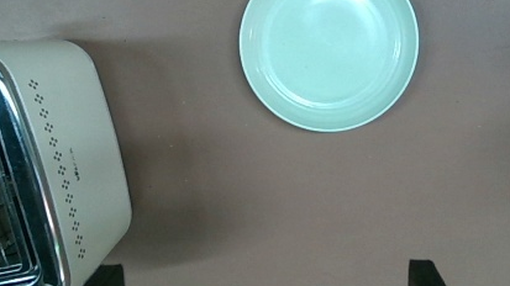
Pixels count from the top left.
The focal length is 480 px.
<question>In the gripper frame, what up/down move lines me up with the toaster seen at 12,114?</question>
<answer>up by 1.0 inches</answer>
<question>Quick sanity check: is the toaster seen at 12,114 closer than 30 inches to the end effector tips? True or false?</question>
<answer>true</answer>
